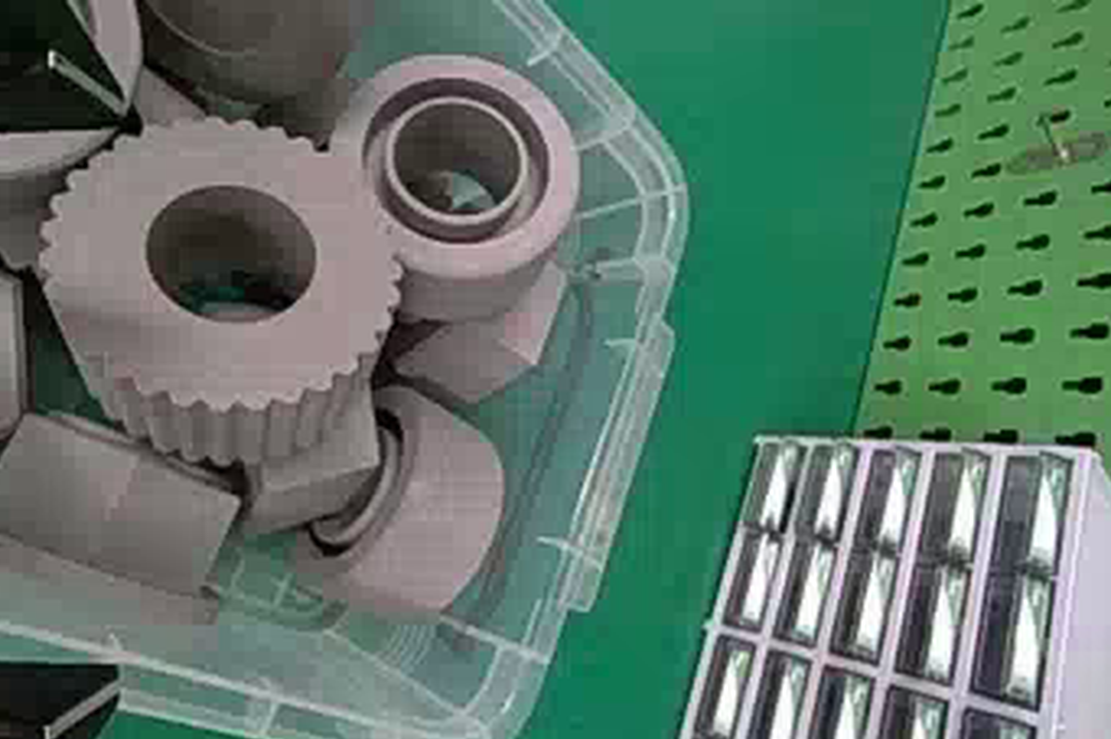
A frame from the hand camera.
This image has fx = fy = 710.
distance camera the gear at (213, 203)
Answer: around 22.9 centimetres
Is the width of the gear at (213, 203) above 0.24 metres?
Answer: no
